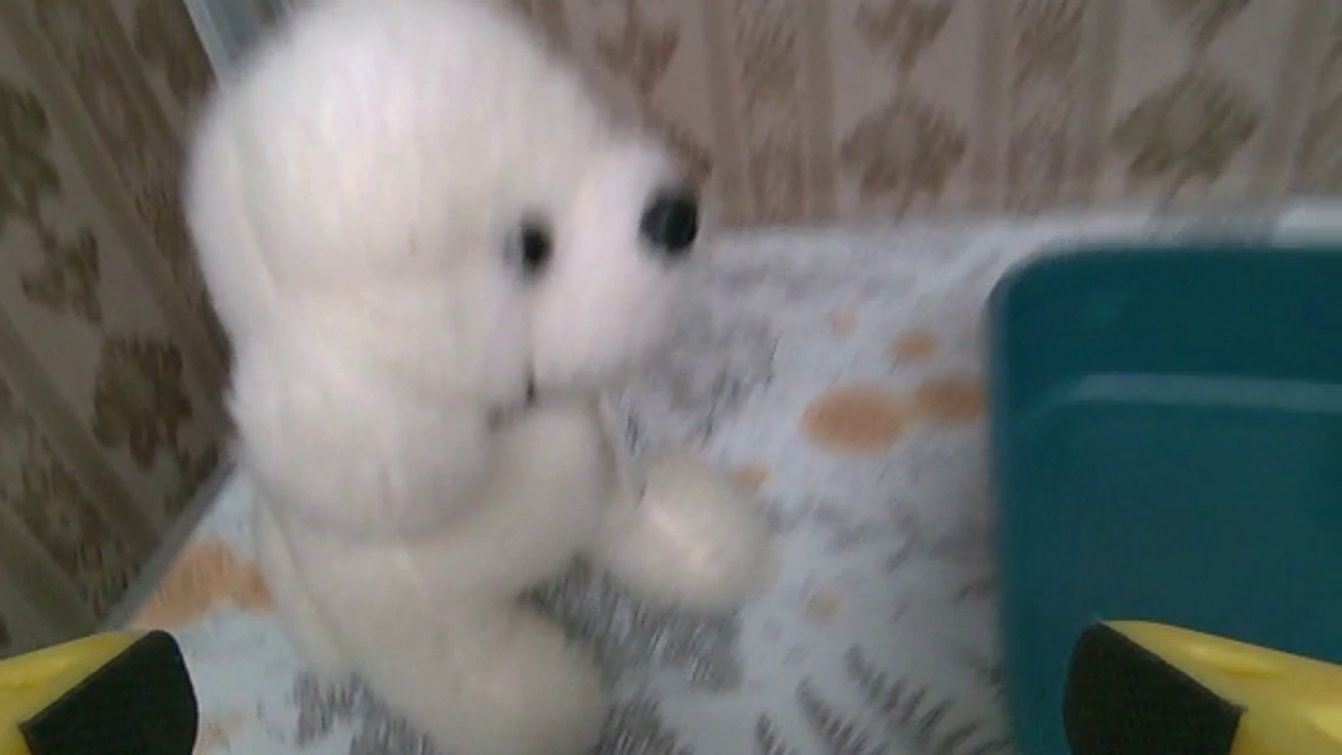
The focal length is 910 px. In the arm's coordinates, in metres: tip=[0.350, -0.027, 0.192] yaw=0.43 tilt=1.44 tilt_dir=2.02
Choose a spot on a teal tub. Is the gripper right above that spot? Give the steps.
Teal tub: pixel (1180, 478)
Going straight down, the gripper lands: below the picture
Gap right in the picture ≈ 0.175 m
Gap up in the picture ≈ 0.176 m
Picture right, in the arm's axes = (cos(yaw), sin(yaw)) = (cos(0.43), sin(0.43)) = (0.909, 0.417)
Picture up, in the arm's axes = (-sin(yaw), cos(yaw)) = (-0.417, 0.909)
Move = gap right * picture right + gap up * picture up = 0.175 * (0.909, 0.417) + 0.176 * (-0.417, 0.909) = (0.086, 0.233) m
Goal = tip + move = (0.350, -0.027) + (0.086, 0.233) = (0.436, 0.206) m
Distance to move = sqrt(0.086^2 + 0.233^2) = 0.248 m
Lined up (within 0.02 m)? 0.248 >= 0.02, so no
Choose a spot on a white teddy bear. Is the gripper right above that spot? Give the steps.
White teddy bear: pixel (439, 431)
Going straight down, the gripper lands: below the picture
Gap right in the picture ≈ -0.047 m
Gap up in the picture ≈ 0.101 m
Picture right, in the arm's axes = (cos(yaw), sin(yaw)) = (cos(0.43), sin(0.43)) = (0.909, 0.417)
Picture up, in the arm's axes = (-sin(yaw), cos(yaw)) = (-0.417, 0.909)
Move = gap right * picture right + gap up * picture up = -0.047 * (0.909, 0.417) + 0.101 * (-0.417, 0.909) = (-0.085, 0.072) m
Goal = tip + move = (0.350, -0.027) + (-0.085, 0.072) = (0.265, 0.045) m
Distance to move = sqrt((-0.085)^2 + 0.072^2) = 0.111 m
Lined up (within 0.02 m)? 0.111 >= 0.02, so no
